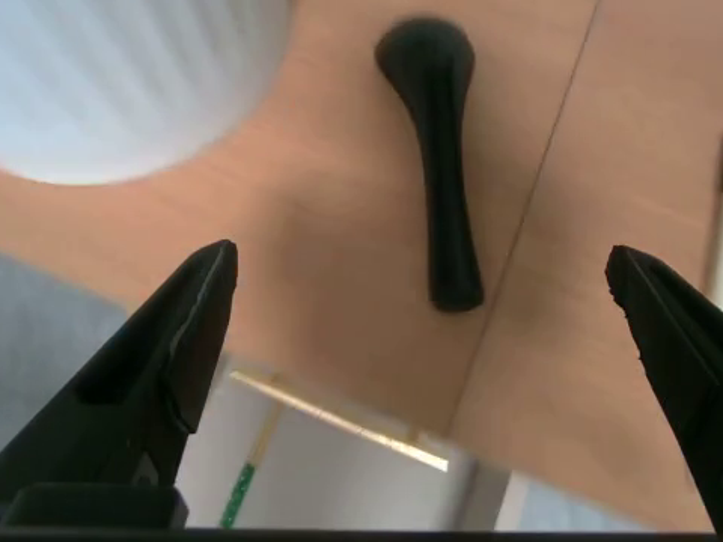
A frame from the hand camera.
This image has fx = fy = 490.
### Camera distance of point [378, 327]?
21 cm

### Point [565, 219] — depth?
23 cm

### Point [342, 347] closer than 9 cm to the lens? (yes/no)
no

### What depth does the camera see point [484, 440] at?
20 cm

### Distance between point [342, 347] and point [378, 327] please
2 cm

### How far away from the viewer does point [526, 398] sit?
20 cm

